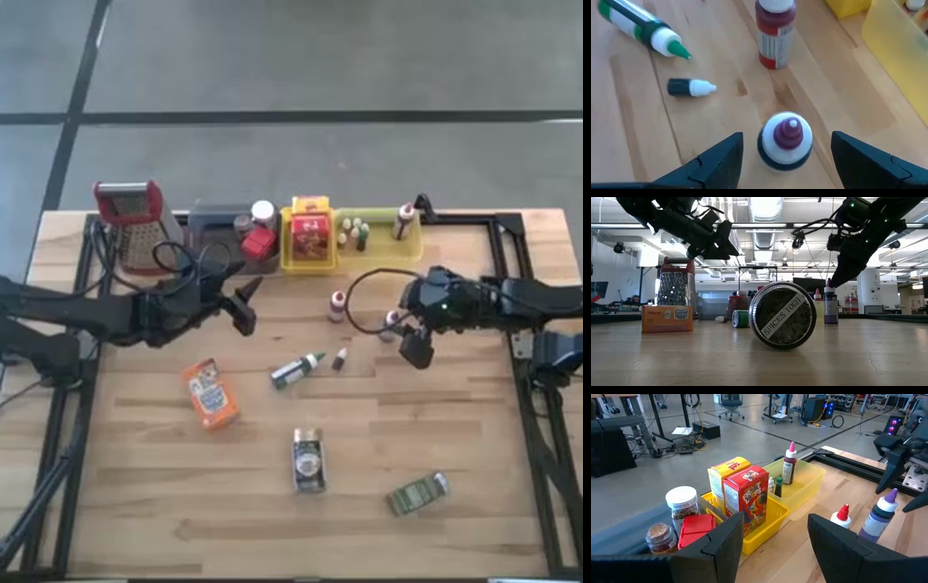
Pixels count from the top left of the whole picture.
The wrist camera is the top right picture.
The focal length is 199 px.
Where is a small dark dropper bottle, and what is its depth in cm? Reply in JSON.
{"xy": [692, 87], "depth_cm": 20.0}
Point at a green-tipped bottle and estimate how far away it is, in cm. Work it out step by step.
Pixel: (640, 27)
Edges: (637, 40), (652, 15)
Apparent span = sqrt((652 - 637)**2 + (40 - 15)**2) = 29 px
Physical span ~ 3.2 cm
Distance from the camera = focal length * physical span / apparent span = 199 * 3.2 / 29 = 22.0 cm
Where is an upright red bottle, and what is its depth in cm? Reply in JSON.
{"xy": [775, 30], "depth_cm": 16.6}
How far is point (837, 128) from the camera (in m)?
0.20
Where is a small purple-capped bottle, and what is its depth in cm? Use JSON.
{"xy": [786, 139], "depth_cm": 9.9}
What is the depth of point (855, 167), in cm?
8.4
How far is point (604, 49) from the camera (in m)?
0.23
